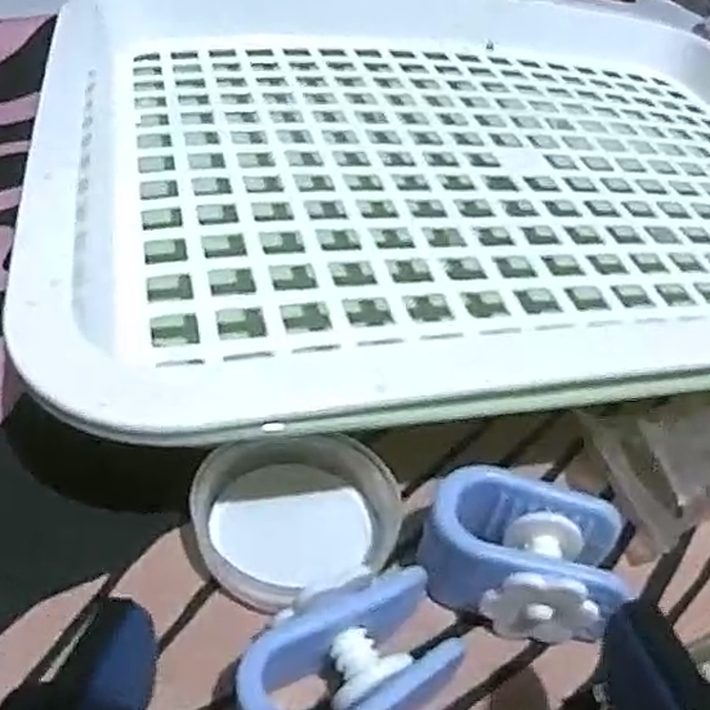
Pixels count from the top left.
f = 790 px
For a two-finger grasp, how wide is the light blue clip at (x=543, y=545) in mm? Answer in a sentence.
My estimate is 41 mm.
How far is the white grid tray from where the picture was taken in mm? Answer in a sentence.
I'd estimate 229 mm.
